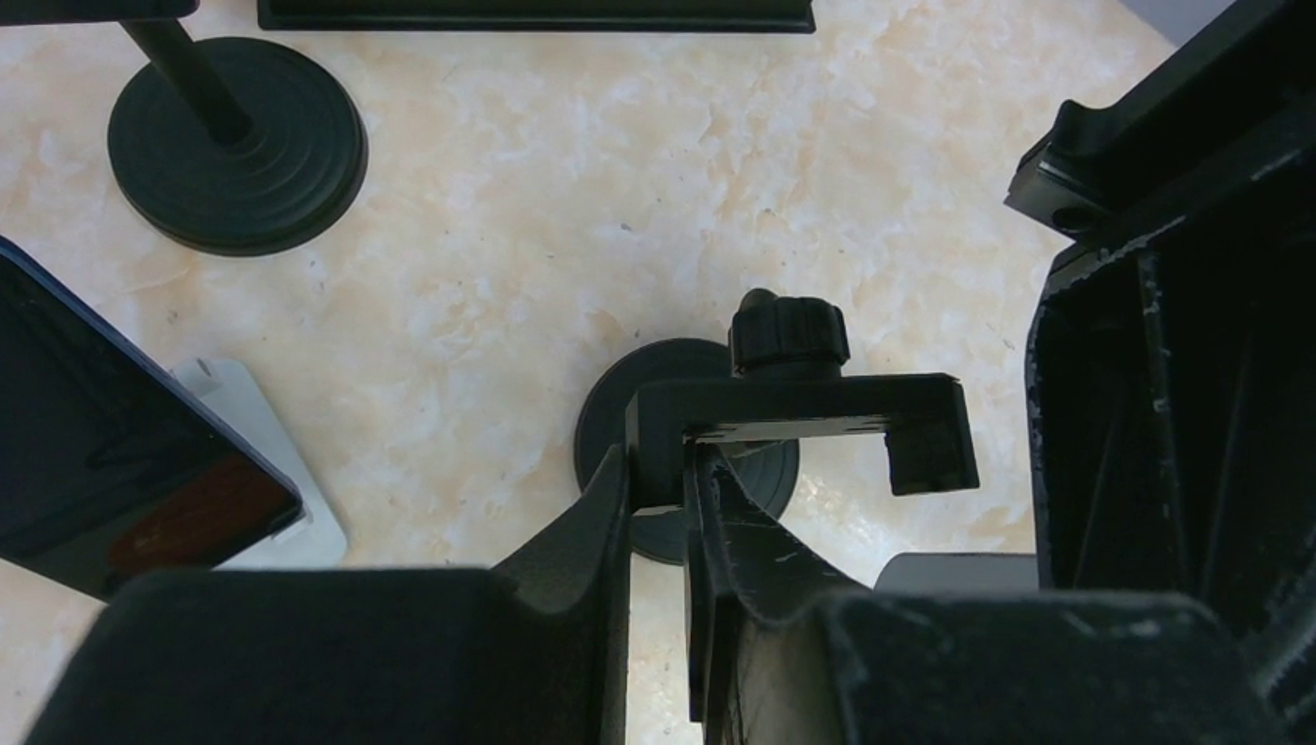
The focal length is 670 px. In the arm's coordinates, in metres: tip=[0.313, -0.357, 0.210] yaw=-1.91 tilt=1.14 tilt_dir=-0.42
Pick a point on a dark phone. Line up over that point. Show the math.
Dark phone: pixel (138, 489)
Where the gripper would land: (668, 459)
Error right in the image: about -0.158 m
Error up in the image: about -0.001 m
Image right, in the arm's axes = (cos(yaw), sin(yaw)) = (cos(-1.91), sin(-1.91)) = (-0.333, -0.943)
Image up, in the arm's axes = (-sin(yaw), cos(yaw)) = (0.943, -0.333)
Move = error right * image right + error up * image up = -0.158 * (-0.333, -0.943) + (-0.001) * (0.943, -0.333) = (0.052, 0.149) m
New position = tip + move = (0.313, -0.357) + (0.052, 0.149) = (0.365, -0.208) m
Distance to move = sqrt(0.052^2 + 0.149^2) = 0.158 m
Already lined up (within 0.02 m)? 0.158 >= 0.02, so no
